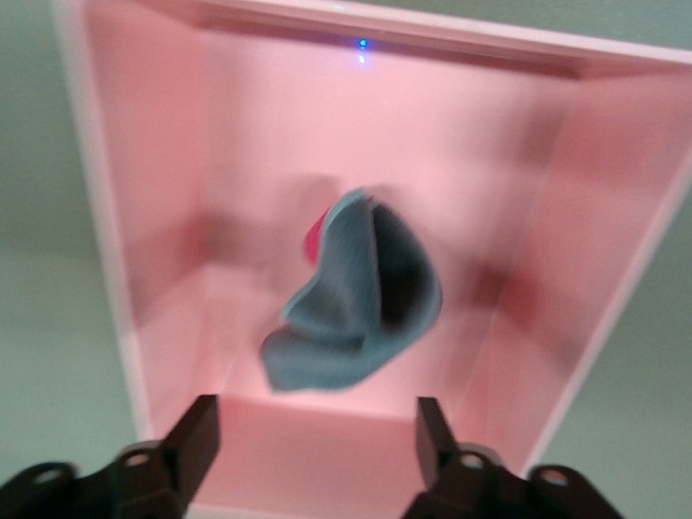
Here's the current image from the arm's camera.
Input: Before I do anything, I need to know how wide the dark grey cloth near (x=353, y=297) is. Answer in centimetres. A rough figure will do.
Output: The dark grey cloth near (x=353, y=297) is roughly 7cm across.
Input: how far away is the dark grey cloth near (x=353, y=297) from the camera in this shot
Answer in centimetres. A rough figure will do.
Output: The z-distance from the camera to the dark grey cloth near (x=353, y=297) is 22cm.
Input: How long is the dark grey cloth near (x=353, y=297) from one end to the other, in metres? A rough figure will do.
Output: In real life, the dark grey cloth near (x=353, y=297) is about 0.11m long.
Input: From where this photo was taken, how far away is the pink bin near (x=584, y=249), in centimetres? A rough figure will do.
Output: The pink bin near (x=584, y=249) lies at roughly 22cm from the camera.
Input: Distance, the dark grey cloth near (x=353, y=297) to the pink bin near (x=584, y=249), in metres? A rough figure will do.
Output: The estimated distance from the pink bin near (x=584, y=249) to the dark grey cloth near (x=353, y=297) is 0.12m.
